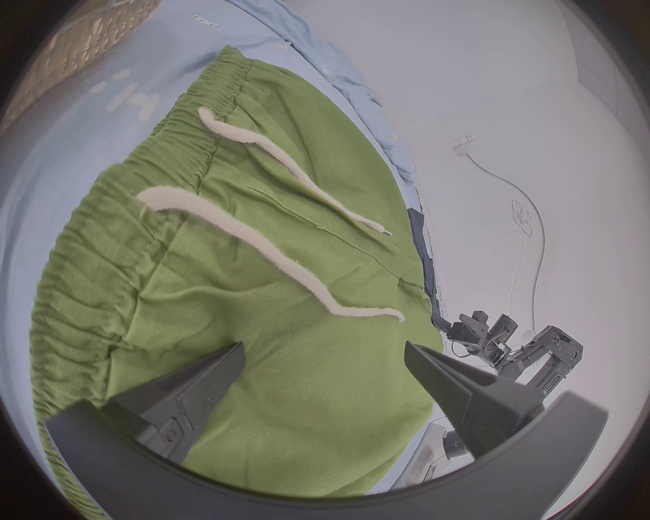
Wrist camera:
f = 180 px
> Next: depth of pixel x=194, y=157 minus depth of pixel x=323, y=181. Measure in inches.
I'd say -3.3 inches.
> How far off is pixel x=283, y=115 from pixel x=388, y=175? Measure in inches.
roughly 8.5 inches
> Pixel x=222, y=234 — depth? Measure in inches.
The depth is 2.4 inches.
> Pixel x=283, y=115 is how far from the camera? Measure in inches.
4.2 inches, roughly.
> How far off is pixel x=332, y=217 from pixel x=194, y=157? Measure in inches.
roughly 3.8 inches
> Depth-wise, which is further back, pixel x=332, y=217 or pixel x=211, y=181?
Pixel x=332, y=217.
